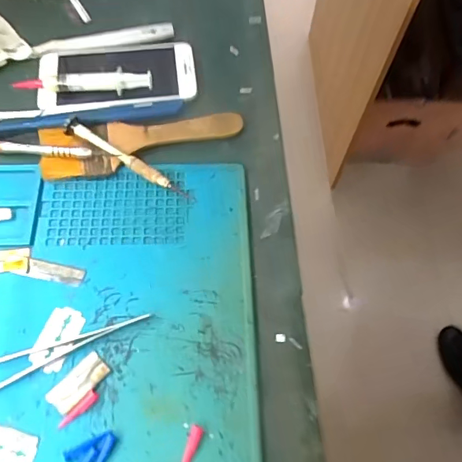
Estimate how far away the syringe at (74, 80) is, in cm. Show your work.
Edges: (12, 83), (152, 83)
Actual span parallel to the image plane ≈ 12.0 cm
Apparent span = 152 - 12 = 140 px
Focal length ≈ 450 px
Depth = focal length · actual span / apparent span = 450 · 12.0 / 140 = 38.6 cm
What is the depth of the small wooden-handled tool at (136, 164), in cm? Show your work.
Edges: (67, 124), (189, 199)
Actual span parallel to the image plane ≈ 11.1 cm
Apparent span = √((189 - 67)² + (199 - 124)²) = 143 px
Depth = focal length · actual span / apparent span = 450 · 11.1 / 143 = 34.9 cm
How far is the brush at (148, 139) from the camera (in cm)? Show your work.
Edges: (40, 144), (243, 125)
Actual span parallel to the image plane ≈ 16.5 cm
Apparent span = √((243 - 40)² + (144 - 125)²) = 204 px
Depth = focal length · actual span / apparent span = 450 · 16.5 / 204 = 36.4 cm
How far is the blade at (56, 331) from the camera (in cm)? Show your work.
Edges: (77, 310), (44, 371)
Actual span parallel to the image plane ≈ 4.7 cm
Apparent span = √((77 - 44)² + (371 - 310)²) = 69 px
Depth = focal length · actual span / apparent span = 450 · 4.7 / 69 = 30.7 cm
